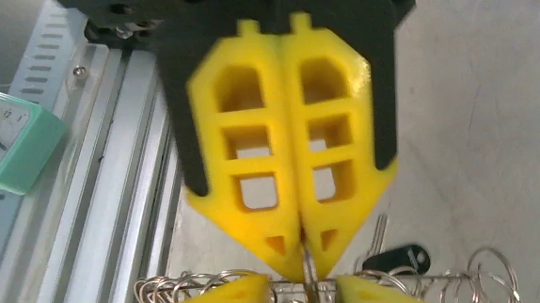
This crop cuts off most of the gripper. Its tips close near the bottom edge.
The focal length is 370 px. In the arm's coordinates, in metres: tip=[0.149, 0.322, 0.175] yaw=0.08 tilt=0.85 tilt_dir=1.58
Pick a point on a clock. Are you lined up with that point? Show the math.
Clock: pixel (32, 131)
Spot straight below the gripper: (302, 295)
Offset right in the picture: about -0.172 m
Offset up in the picture: about 0.108 m
Picture right, in the arm's axes = (cos(yaw), sin(yaw)) = (cos(0.08), sin(0.08)) = (0.997, 0.080)
Picture up, in the arm's axes = (-sin(yaw), cos(yaw)) = (-0.080, 0.997)
Move = offset right * picture right + offset up * picture up = -0.172 * (0.997, 0.080) + 0.108 * (-0.080, 0.997) = (-0.180, 0.094) m
Goal = tip + move = (0.149, 0.322) + (-0.180, 0.094) = (-0.031, 0.416) m
Length of the move = sqrt((-0.180)^2 + 0.094^2) = 0.203 m
Lined up (within 0.02 m)? 0.203 >= 0.02, so no
